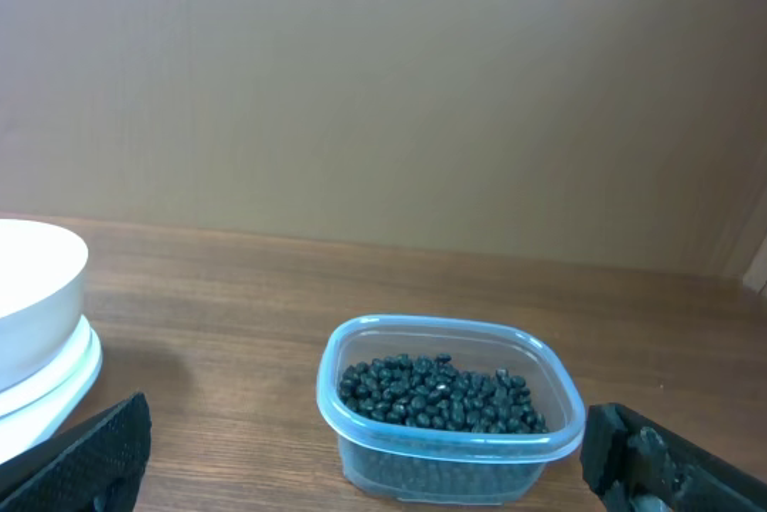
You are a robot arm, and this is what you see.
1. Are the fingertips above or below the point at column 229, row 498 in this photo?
In the photo, the fingertips are above the point at column 229, row 498.
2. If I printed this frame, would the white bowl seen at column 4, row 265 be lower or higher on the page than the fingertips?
In the frame, the white bowl seen at column 4, row 265 appears higher than the fingertips.
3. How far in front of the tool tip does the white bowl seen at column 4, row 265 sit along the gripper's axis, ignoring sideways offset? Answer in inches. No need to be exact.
I'd say 10in.
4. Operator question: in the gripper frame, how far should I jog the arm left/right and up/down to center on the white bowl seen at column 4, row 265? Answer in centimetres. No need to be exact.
Move the gripper 29cm left and 8cm down.
